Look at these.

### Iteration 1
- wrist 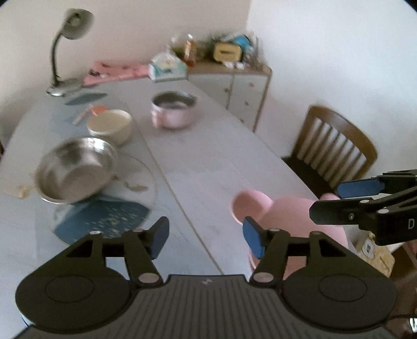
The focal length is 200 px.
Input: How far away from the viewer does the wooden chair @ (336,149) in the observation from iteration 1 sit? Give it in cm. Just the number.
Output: 90

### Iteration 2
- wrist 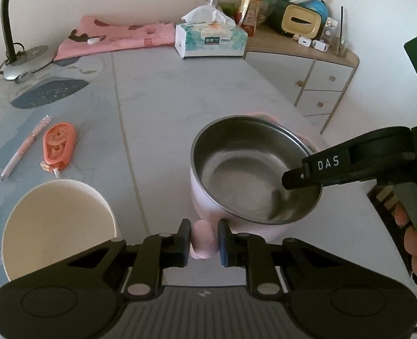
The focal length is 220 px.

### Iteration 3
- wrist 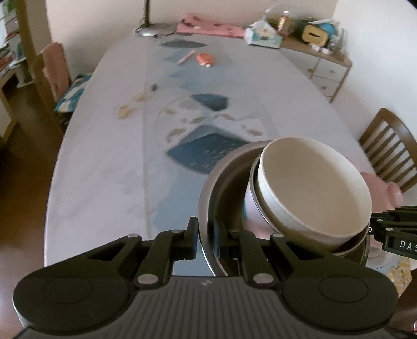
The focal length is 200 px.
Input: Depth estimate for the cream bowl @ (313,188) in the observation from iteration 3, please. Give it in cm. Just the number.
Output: 16

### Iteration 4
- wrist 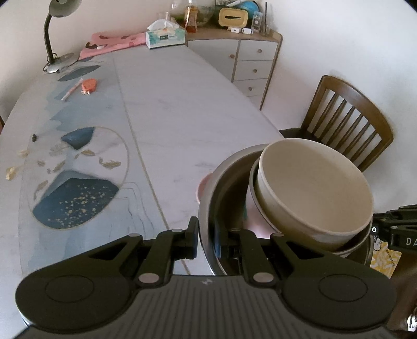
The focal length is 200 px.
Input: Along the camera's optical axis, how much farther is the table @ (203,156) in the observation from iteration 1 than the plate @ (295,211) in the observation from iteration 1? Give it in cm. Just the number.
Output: 14
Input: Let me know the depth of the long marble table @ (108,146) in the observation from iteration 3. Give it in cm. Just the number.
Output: 36
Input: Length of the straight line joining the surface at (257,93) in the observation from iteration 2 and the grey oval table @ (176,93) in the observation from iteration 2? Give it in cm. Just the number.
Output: 16
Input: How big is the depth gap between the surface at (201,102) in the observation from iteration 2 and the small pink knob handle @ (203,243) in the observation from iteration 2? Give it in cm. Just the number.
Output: 24
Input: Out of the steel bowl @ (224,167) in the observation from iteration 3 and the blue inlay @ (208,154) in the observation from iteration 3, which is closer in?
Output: steel bowl
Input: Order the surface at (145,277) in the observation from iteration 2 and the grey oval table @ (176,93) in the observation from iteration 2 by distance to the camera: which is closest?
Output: surface at (145,277) in the observation from iteration 2
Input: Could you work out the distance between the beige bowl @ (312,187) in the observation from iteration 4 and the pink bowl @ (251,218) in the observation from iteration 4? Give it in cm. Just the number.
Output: 7
